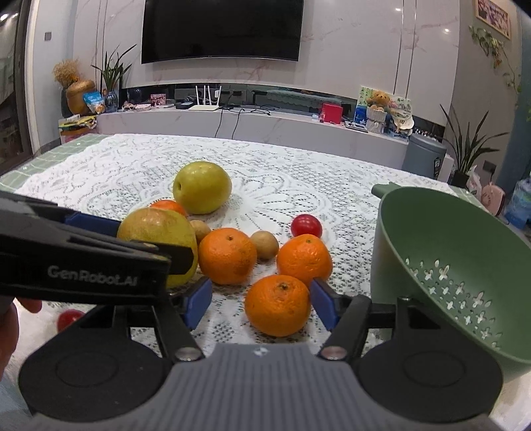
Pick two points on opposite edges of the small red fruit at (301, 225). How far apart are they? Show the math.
Physical size: about 3.1 cm
Endpoints: (290, 225), (321, 226)
Size in pixels = sqrt((321 - 290)^2 + (226 - 225)^2) = 31 px
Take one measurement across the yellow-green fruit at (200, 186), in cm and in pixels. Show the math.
Physical size: about 5.8 cm
Endpoints: (182, 168), (220, 206)
Size in pixels = sqrt((220 - 182)^2 + (206 - 168)^2) = 54 px
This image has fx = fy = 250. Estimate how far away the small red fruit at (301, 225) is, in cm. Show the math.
Depth = focal length * physical size / size in pixels = 250 * 3.1 / 31 = 25.0 cm
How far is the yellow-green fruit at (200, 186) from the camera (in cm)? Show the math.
Depth = focal length * physical size / size in pixels = 250 * 5.8 / 54 = 26.9 cm
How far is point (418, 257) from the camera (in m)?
0.220
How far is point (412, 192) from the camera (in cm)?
19.4
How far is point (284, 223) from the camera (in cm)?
27.8
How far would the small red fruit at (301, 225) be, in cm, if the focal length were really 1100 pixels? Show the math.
Depth = focal length * physical size / size in pixels = 1100 * 3.1 / 31 = 110.0 cm
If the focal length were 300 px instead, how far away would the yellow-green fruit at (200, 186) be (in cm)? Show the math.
Depth = focal length * physical size / size in pixels = 300 * 5.8 / 54 = 32.2 cm
